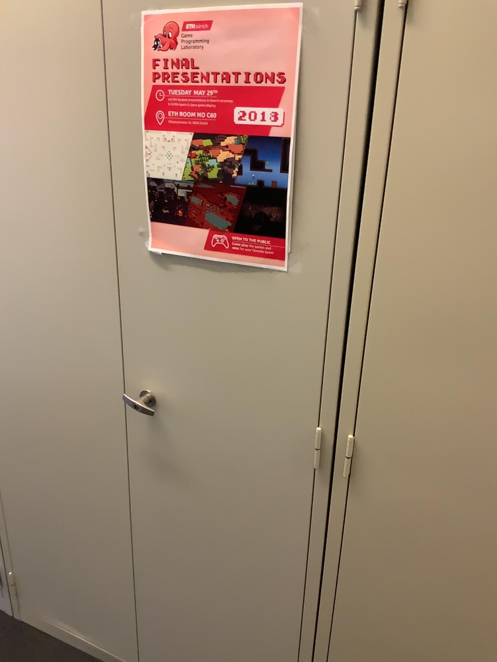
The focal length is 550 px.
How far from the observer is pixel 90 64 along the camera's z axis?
1.04m

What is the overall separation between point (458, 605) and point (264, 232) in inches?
31.5

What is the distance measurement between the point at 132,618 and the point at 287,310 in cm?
106

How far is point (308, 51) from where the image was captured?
0.87 m

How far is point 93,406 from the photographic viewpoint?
1343 mm

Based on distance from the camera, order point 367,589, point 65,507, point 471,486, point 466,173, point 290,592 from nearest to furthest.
point 466,173, point 471,486, point 367,589, point 290,592, point 65,507

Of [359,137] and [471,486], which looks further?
[471,486]

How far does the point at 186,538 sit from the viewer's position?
4.39 ft

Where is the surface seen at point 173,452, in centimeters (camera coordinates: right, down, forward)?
(-17, 30, 127)

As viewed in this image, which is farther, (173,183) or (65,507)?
(65,507)

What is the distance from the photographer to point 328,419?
3.47 feet

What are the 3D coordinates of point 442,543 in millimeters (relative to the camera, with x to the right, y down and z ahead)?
(365, 410, 1032)

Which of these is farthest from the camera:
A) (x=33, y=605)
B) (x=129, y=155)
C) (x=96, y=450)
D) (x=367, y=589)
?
(x=33, y=605)

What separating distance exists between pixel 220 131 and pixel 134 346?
507mm

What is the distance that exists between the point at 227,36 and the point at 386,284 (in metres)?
0.49

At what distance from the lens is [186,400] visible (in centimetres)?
120

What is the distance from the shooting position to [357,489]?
1.08 m

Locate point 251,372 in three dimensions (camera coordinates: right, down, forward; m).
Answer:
(0.01, 0.10, 1.10)

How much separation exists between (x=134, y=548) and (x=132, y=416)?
1.30ft

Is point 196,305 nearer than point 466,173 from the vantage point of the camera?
No

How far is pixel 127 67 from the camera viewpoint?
1010 millimetres

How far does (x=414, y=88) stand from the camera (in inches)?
32.0

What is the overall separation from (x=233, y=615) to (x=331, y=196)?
103 cm
